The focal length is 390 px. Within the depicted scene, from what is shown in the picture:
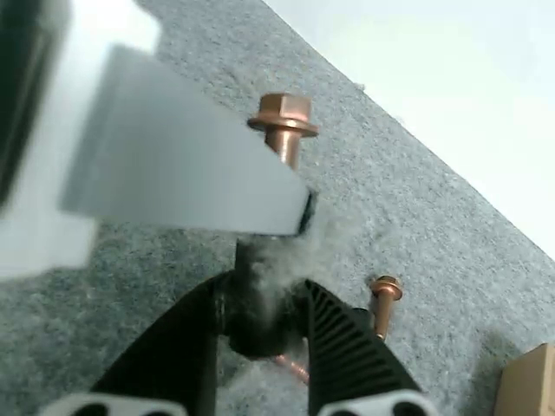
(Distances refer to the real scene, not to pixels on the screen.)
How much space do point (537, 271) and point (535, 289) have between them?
30mm

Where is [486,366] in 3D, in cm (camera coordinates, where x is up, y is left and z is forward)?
(-10.8, -13.6, 26.8)

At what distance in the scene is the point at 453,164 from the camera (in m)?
0.438

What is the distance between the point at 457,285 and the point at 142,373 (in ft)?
0.932

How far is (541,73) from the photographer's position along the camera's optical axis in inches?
14.15

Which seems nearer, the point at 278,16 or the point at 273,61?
the point at 273,61

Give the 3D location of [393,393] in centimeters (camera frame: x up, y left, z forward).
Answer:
(-3.6, -2.1, 7.7)

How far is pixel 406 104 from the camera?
0.446 m

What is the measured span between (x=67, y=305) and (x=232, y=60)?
0.283 meters

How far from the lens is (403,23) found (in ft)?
1.368

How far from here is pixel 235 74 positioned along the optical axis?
36.7cm

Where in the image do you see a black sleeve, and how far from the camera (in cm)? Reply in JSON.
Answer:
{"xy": [255, 325], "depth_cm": 11.2}

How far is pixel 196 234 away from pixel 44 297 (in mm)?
82

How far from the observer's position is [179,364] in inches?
3.35

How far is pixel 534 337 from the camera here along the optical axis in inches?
12.25

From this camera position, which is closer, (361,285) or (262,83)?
(361,285)

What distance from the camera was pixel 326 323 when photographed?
10.4 cm

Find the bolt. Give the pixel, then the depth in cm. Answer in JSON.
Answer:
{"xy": [284, 116], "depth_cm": 11.0}

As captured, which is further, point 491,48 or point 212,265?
point 491,48
